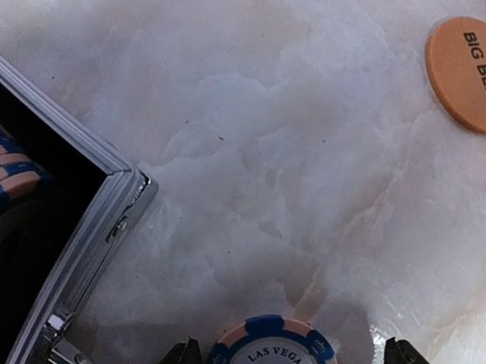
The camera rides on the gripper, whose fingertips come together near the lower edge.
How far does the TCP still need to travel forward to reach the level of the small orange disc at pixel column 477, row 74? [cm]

6.3 centimeters more.

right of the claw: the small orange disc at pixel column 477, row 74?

Yep

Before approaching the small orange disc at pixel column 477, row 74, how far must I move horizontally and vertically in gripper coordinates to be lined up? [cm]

Move 7.0 centimeters to the right and 6.9 centimeters up.

